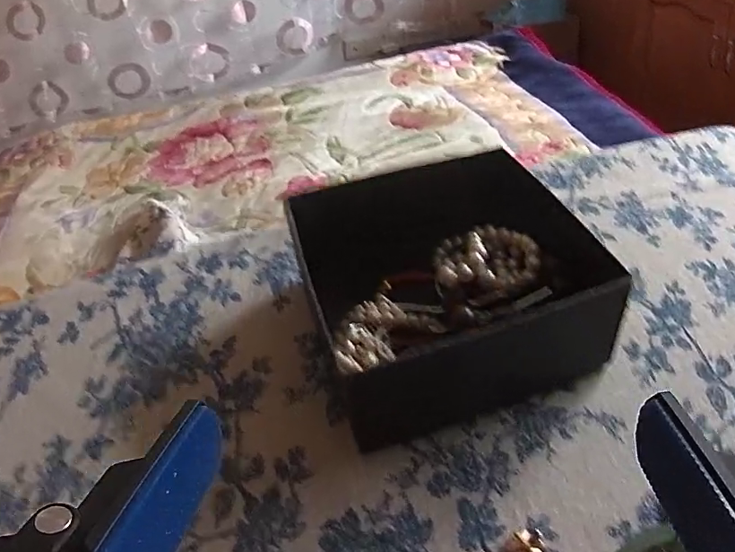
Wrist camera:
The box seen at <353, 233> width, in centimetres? That'd be about 14.8 cm.
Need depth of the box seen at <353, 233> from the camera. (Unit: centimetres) 30.2 cm or so.
